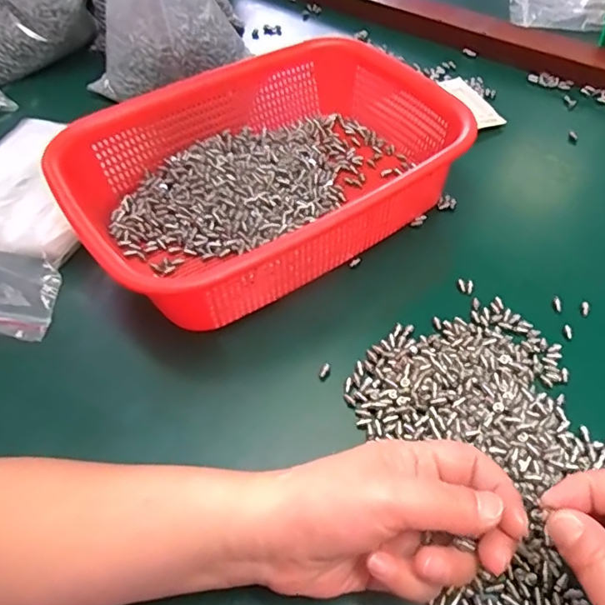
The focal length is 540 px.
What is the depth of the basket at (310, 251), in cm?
42.6
